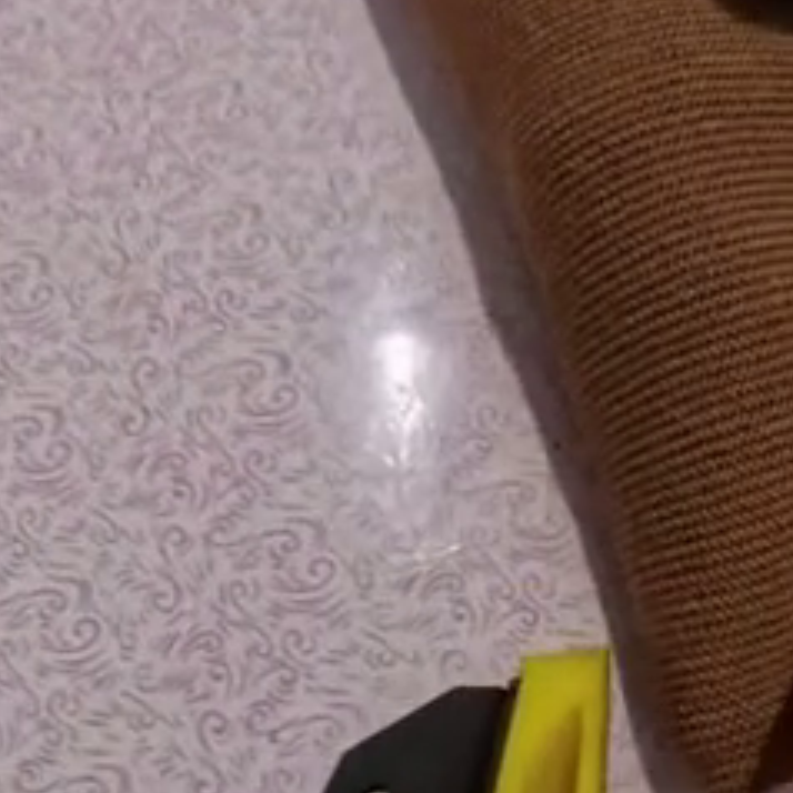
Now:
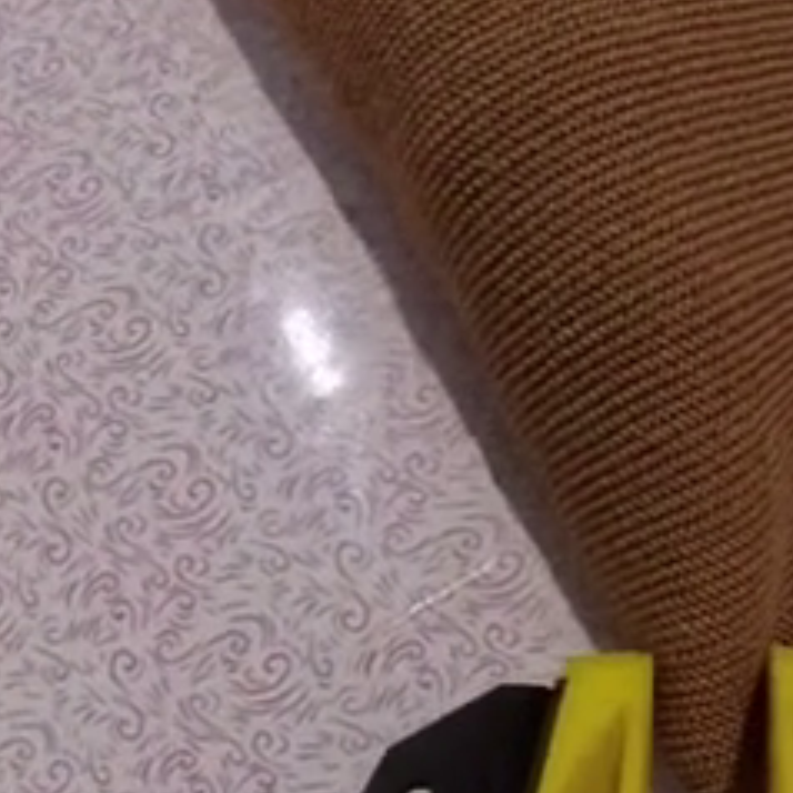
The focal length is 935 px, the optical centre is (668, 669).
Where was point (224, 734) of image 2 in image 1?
[256, 625]
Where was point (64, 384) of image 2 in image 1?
[177, 278]
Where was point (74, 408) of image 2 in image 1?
[181, 300]
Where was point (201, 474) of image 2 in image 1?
[288, 382]
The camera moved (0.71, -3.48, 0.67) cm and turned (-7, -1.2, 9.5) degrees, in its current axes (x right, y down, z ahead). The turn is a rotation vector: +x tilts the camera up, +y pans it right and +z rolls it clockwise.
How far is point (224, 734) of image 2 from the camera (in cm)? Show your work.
Match in image 1: (256, 625)
Lens distortion: too large to triangulate
Estimated depth: about 20.1 cm
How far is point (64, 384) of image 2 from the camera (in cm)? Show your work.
Match in image 1: (177, 278)
Lens distortion: too large to triangulate
Estimated depth: about 19.4 cm
